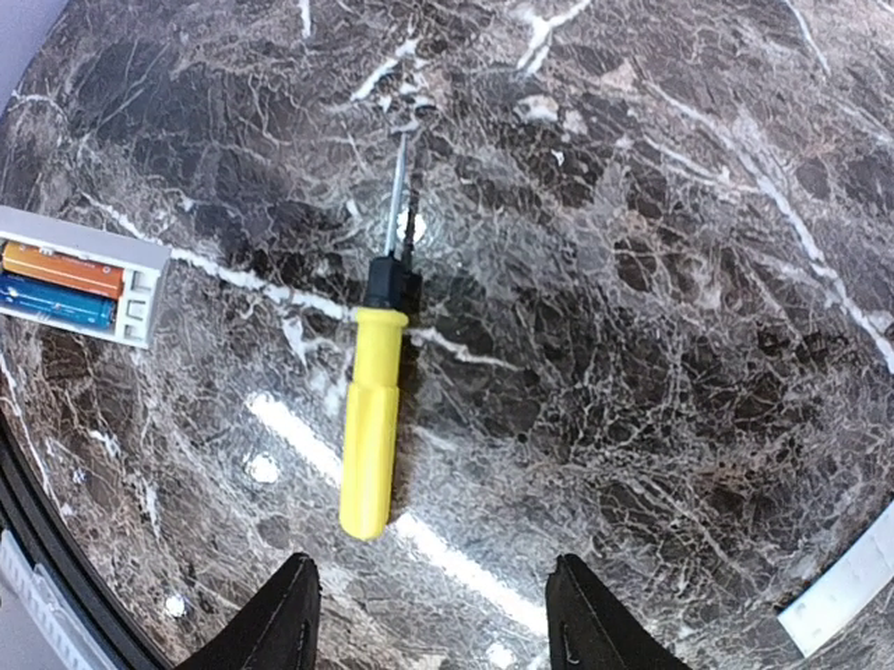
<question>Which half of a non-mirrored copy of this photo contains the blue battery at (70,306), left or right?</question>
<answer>Left</answer>
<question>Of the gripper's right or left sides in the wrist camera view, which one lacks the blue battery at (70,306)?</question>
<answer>Right</answer>
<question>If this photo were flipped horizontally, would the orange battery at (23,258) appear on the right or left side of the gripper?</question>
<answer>Right</answer>
